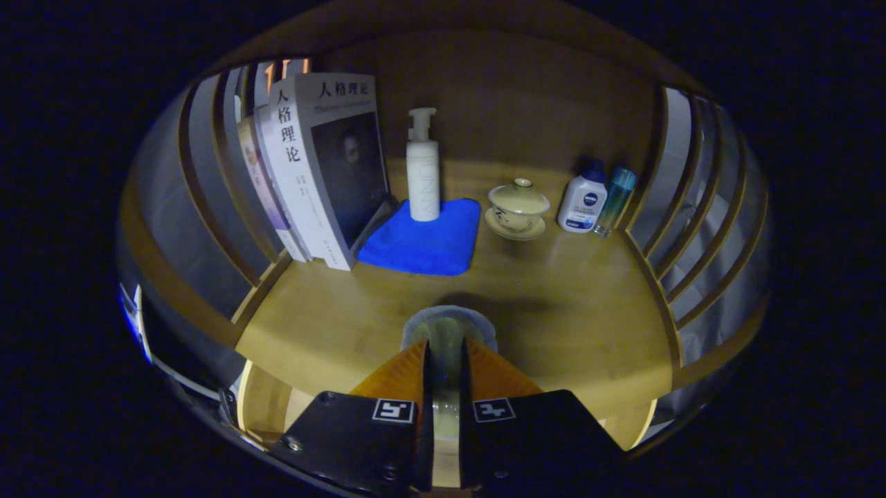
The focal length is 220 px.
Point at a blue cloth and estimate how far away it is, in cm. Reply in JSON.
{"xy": [426, 247], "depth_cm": 25.9}
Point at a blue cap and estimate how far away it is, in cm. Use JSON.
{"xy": [623, 177], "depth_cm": 22.6}
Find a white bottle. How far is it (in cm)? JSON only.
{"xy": [585, 191], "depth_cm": 25.9}
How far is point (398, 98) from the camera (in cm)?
22.7
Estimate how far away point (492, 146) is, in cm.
27.2
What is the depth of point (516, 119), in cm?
23.4
